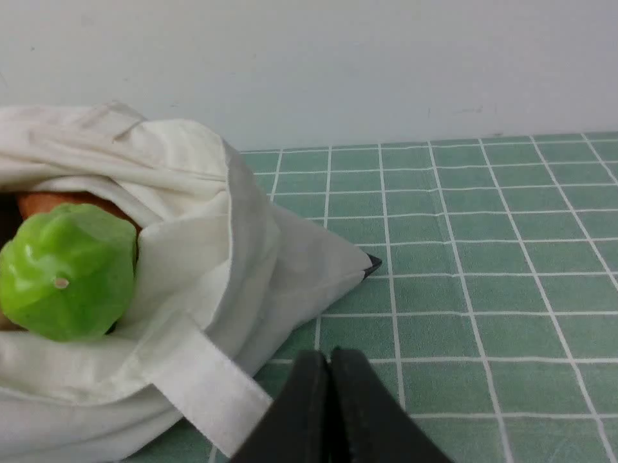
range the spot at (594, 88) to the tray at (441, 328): tray not visible
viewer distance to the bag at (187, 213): 27.0 cm
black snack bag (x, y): black snack bag not visible
